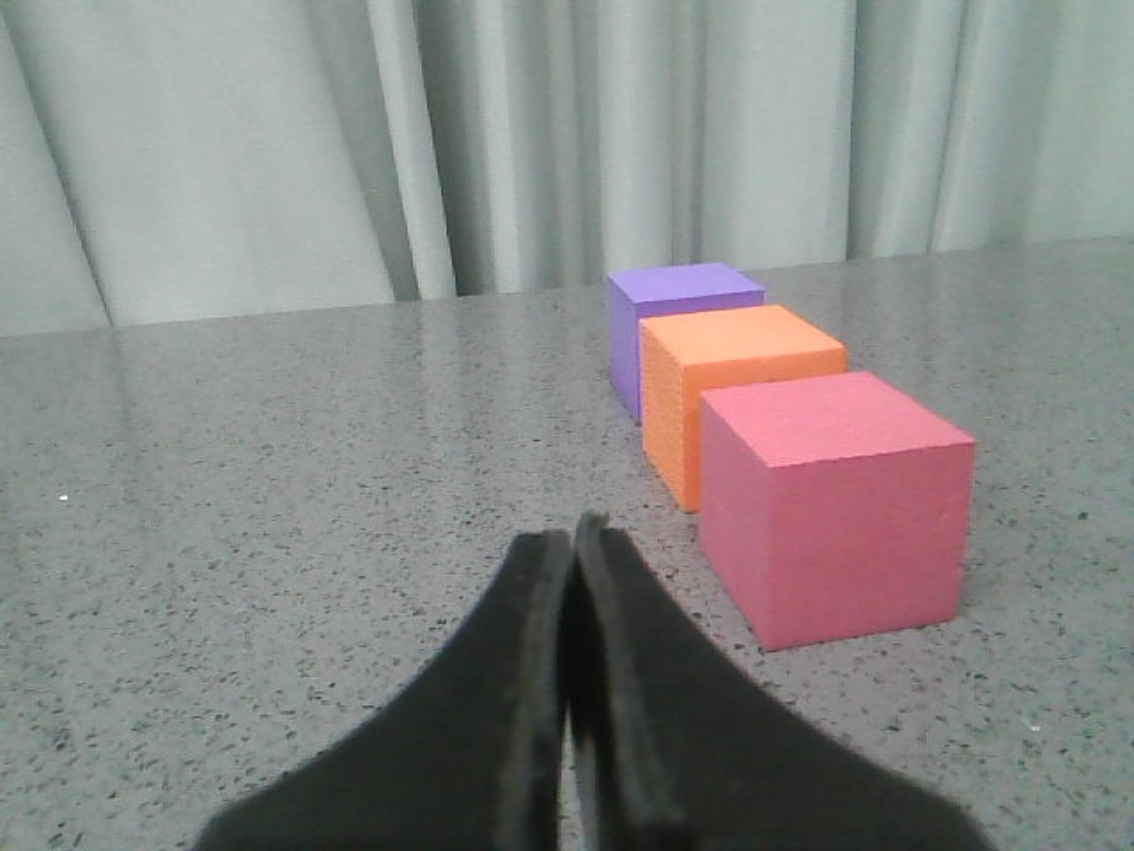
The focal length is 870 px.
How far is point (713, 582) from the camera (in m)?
0.282
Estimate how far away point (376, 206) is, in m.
0.630
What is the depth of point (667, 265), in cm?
67.7
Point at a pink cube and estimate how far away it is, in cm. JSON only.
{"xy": [837, 486], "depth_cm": 23.5}
